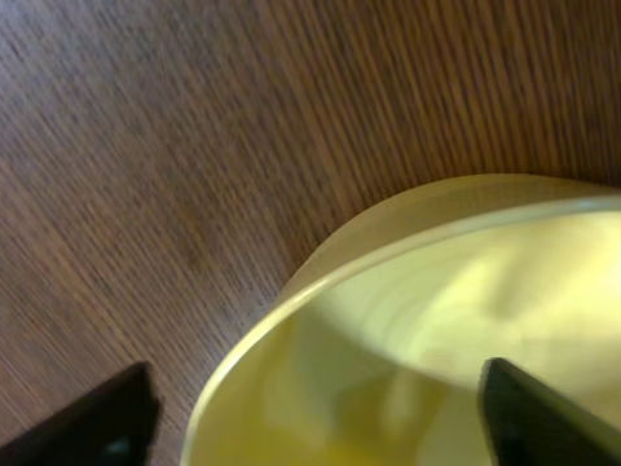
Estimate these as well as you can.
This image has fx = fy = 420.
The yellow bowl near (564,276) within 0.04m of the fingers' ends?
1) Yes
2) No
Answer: 2) No
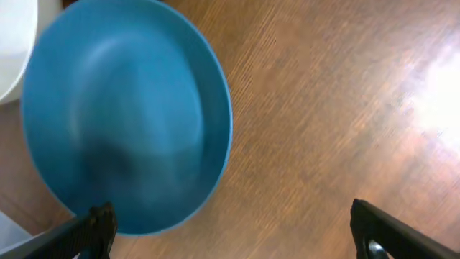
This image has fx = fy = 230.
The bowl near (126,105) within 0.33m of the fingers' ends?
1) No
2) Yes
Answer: 2) Yes
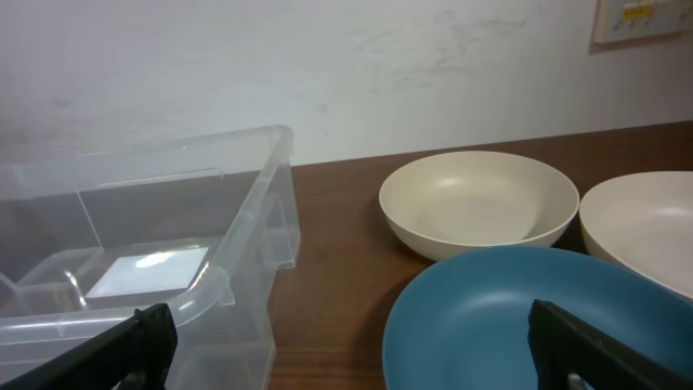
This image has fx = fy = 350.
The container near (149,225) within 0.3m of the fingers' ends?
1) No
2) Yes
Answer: 1) No
